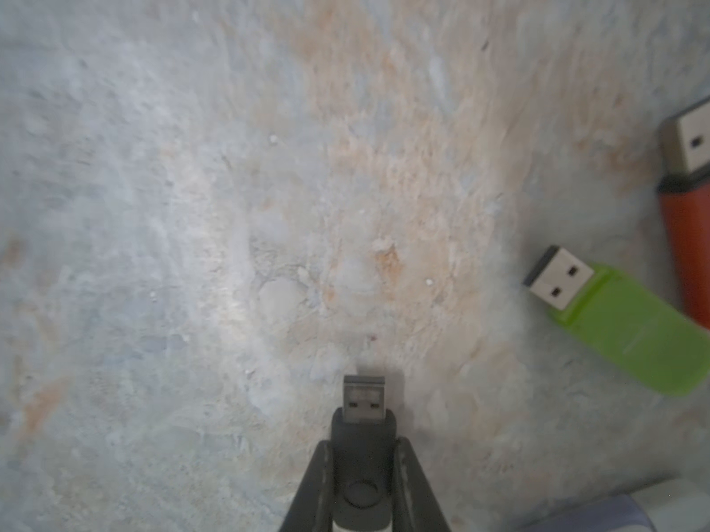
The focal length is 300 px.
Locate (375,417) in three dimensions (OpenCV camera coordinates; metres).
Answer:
(0.006, 0.041, 0.084)

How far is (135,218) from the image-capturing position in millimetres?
85

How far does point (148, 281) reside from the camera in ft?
0.291

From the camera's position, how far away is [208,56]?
0.246 feet

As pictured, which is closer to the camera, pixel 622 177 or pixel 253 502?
pixel 622 177

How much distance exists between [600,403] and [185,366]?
132 mm

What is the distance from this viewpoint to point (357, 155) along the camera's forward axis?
7.8cm

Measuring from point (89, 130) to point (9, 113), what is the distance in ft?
0.065

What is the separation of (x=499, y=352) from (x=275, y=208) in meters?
0.077

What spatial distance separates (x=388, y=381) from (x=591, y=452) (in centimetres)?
7.3

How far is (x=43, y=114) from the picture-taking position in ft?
0.261

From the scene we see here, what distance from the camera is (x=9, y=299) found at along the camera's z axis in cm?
9.2

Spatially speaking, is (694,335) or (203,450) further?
(203,450)

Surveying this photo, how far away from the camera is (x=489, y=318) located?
3.42 inches

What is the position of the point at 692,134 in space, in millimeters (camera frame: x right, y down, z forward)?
(77, -28, 68)

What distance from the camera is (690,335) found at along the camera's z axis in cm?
7.6
